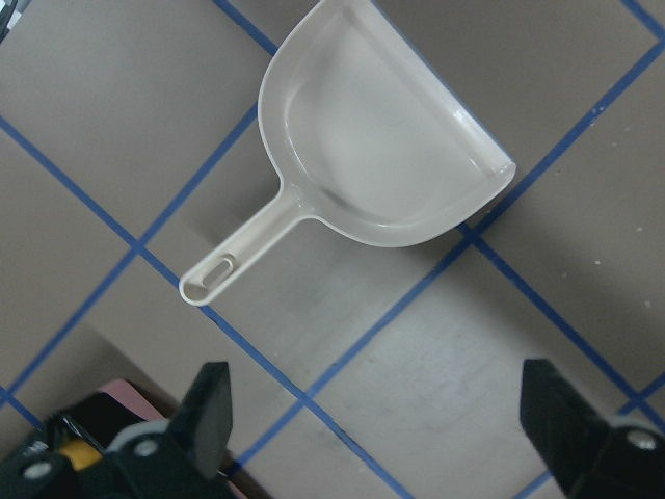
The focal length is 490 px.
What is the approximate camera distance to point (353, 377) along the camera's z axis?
498 mm

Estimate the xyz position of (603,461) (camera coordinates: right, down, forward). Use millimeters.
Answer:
(47, 38, 87)

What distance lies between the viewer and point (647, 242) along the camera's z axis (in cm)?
45.7

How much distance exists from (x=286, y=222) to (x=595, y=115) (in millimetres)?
299

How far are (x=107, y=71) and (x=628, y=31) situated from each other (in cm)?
48.6

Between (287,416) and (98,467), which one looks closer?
(98,467)

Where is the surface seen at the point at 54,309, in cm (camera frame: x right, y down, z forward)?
(-30.3, 6.5, 51.3)

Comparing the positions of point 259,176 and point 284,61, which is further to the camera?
point 259,176

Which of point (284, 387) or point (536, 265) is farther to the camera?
point (284, 387)

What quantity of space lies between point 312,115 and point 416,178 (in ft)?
0.378

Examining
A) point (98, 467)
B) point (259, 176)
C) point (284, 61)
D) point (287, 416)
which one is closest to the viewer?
point (98, 467)

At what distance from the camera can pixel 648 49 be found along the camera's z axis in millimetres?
433

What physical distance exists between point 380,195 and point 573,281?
0.203 meters

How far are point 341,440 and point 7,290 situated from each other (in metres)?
0.387

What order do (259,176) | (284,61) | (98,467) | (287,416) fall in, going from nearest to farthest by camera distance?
(98,467) < (284,61) < (259,176) < (287,416)

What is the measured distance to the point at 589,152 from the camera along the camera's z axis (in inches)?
17.71

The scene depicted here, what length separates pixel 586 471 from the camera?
85 millimetres

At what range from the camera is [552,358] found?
48.0 centimetres

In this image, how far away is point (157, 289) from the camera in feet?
1.645

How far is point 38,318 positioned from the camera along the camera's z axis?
51.6cm

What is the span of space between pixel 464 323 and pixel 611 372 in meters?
0.152

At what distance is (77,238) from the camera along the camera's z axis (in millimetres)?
500

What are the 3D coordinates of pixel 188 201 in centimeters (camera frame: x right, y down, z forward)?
(-15.2, -4.7, 48.6)
